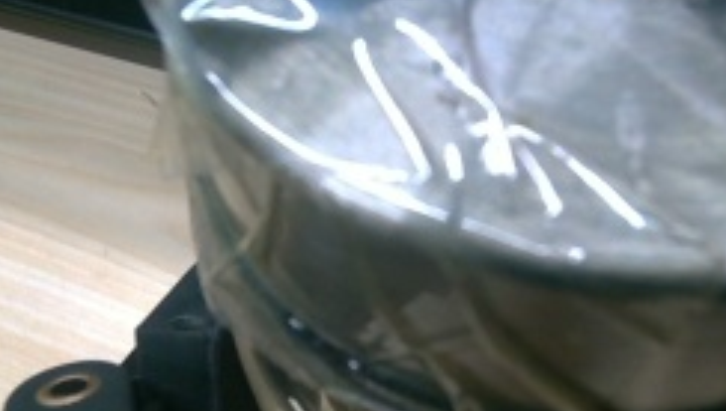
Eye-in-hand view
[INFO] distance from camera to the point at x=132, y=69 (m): 0.313
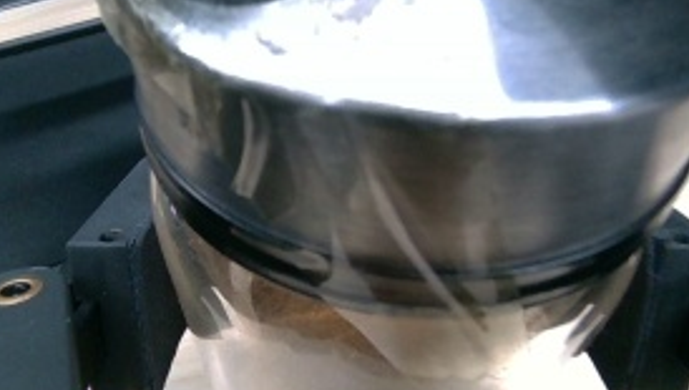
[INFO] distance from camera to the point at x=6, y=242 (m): 0.232
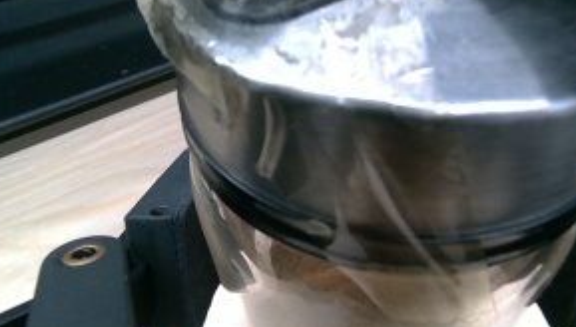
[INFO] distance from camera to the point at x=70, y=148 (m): 0.237
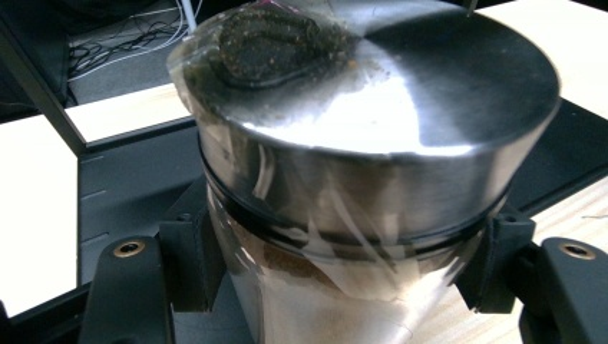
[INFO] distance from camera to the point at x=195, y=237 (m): 0.074
